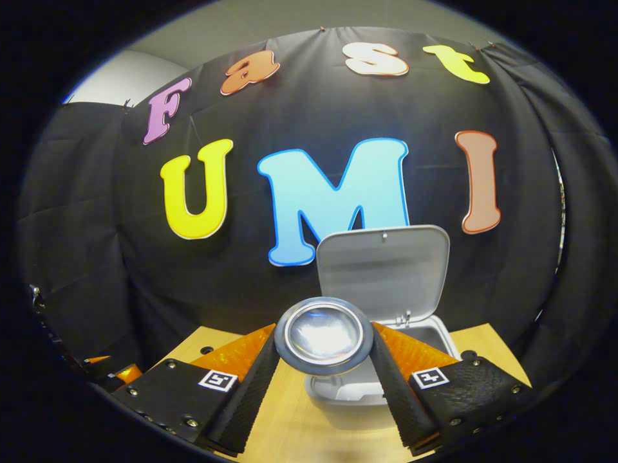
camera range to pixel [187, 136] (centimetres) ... 51.2
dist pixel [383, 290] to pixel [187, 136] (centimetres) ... 71.9
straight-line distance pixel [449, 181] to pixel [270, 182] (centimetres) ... 42.5
